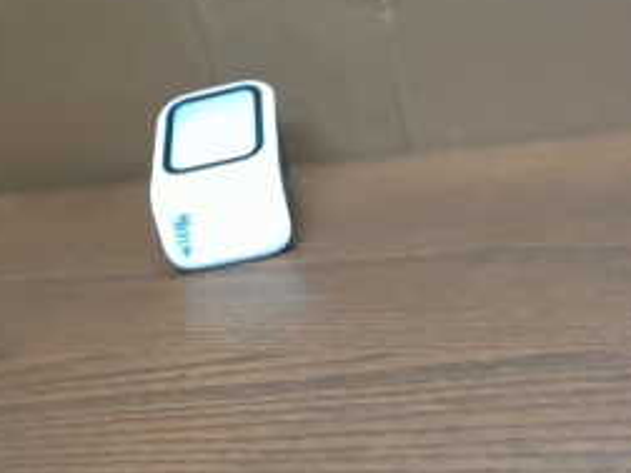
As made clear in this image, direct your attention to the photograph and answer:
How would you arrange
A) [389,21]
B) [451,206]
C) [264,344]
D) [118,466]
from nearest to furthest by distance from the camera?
[118,466] < [264,344] < [451,206] < [389,21]

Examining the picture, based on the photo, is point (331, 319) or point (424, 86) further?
point (424, 86)

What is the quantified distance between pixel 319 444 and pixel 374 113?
33.1 centimetres

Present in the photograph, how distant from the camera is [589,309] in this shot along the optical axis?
422mm

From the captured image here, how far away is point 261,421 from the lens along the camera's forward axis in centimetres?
40.0

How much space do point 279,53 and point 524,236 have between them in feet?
0.831

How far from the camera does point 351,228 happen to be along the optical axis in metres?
0.557

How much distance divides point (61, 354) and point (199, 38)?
0.941 ft

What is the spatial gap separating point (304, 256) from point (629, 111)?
255mm

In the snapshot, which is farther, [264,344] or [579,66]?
[579,66]

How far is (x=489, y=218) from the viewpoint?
0.526 meters

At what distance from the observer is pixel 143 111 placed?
0.704m

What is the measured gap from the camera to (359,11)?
60.2cm

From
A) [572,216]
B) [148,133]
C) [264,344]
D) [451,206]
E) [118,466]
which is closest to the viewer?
[118,466]

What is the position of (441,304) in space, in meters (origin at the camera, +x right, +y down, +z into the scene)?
(0.069, 0.037, 0.455)

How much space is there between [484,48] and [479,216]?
137mm

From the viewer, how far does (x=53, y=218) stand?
70.0cm

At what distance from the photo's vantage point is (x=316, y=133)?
667mm

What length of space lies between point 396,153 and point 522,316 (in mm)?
252

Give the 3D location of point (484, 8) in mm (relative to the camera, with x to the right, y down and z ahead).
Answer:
(118, -161, 576)

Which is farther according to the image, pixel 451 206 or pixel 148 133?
pixel 148 133

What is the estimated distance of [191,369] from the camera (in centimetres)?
45.2

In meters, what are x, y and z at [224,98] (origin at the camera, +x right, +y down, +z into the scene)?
(-0.067, -0.100, 0.585)
